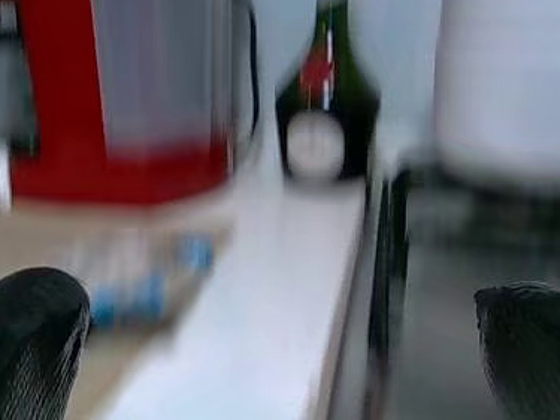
Can you tell how far the point at (105, 227) is from the camera (millimetres)? Format: JSON -> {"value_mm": 482}
I'd like the distance from the camera to the point at (354, 192). [millimetres] Format: JSON -> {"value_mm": 596}
farther from camera: the point at (541, 398) than the point at (221, 48)? Format: JSON -> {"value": false}
Need the camera-distance difference: the point at (509, 50) minus the point at (160, 359). [millimetres] Format: JSON -> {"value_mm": 142}
At what distance from the camera does the point at (118, 99) appear (millimetres)? Format: JSON -> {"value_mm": 491}
